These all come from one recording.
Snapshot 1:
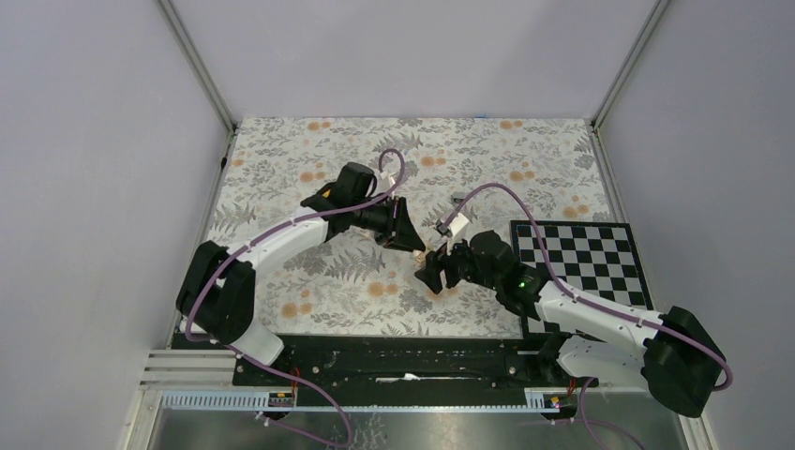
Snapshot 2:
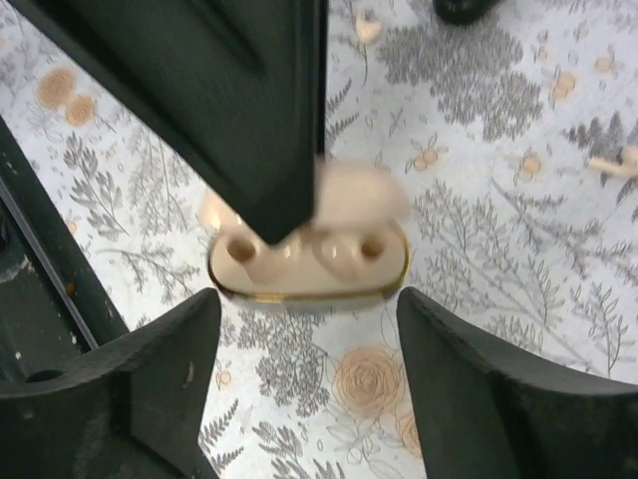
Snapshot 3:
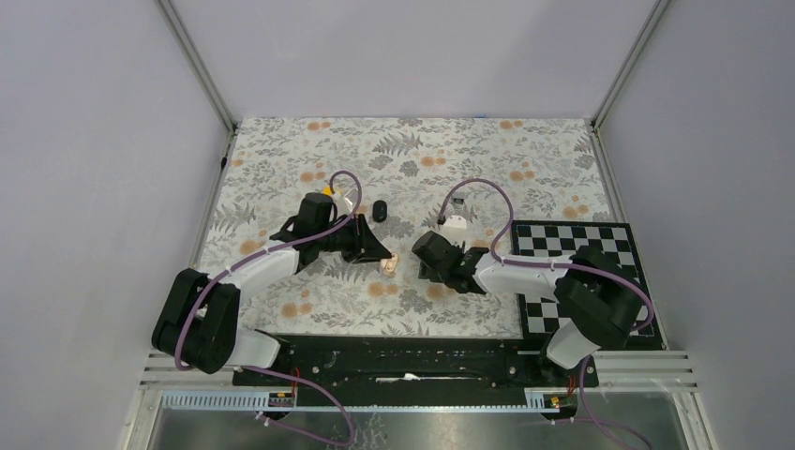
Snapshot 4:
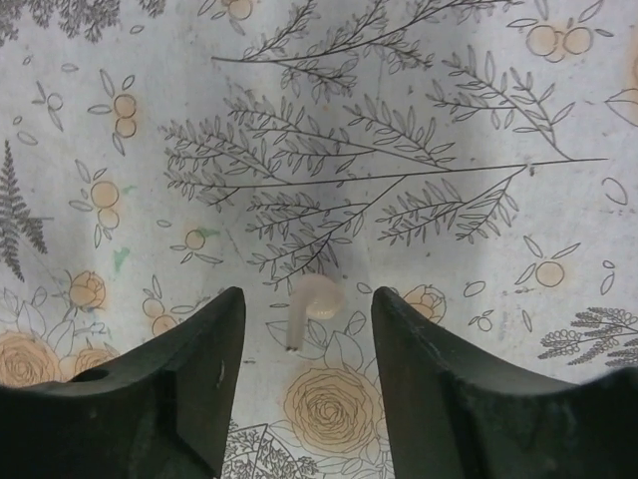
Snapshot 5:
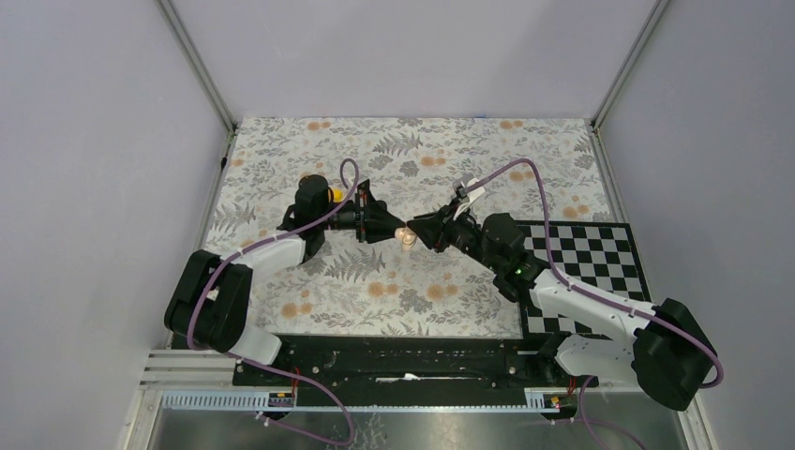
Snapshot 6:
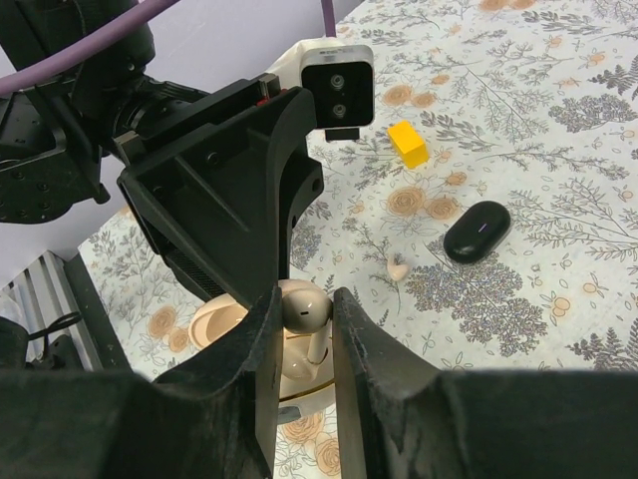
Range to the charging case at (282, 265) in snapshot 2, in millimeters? 102mm.
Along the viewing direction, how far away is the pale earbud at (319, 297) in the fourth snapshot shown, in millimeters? 167mm.
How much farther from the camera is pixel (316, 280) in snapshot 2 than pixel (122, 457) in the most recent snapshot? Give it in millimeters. 70mm.
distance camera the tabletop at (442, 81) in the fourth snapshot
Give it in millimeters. 146mm.
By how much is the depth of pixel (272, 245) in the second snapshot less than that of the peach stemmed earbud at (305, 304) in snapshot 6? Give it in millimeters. 42mm.
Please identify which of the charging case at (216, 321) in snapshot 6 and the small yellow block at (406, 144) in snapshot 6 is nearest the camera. The charging case.
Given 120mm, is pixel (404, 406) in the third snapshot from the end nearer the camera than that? Yes.
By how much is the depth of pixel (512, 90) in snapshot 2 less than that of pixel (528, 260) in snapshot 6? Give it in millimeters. 86mm.
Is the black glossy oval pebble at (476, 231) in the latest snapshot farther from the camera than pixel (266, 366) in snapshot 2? Yes.
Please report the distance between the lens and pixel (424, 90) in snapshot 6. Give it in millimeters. 549mm.
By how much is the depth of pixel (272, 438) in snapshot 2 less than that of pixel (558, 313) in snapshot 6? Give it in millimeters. 76mm.
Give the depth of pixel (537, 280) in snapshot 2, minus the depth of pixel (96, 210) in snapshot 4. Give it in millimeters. 71mm.
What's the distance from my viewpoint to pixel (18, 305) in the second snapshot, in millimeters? 319mm.
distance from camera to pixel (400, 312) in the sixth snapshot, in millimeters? 383mm.
